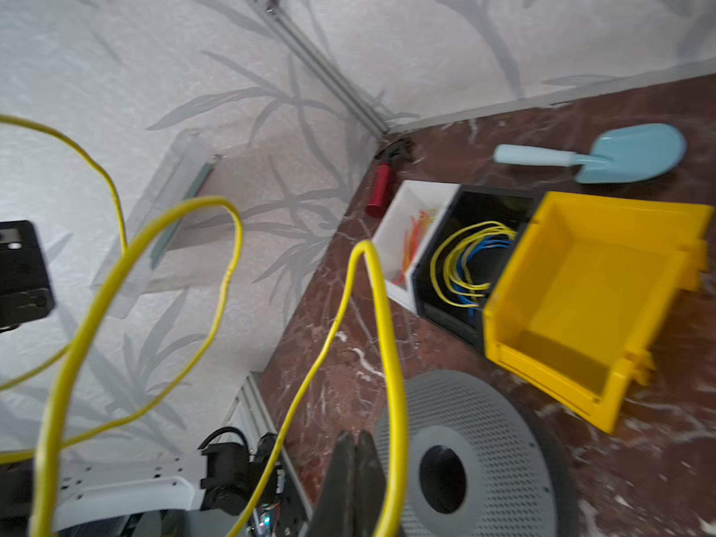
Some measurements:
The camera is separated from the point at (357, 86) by 75.3 centimeters.
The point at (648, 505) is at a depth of 25.0 centimeters.
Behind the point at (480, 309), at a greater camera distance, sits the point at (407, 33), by 21.3 centimeters.
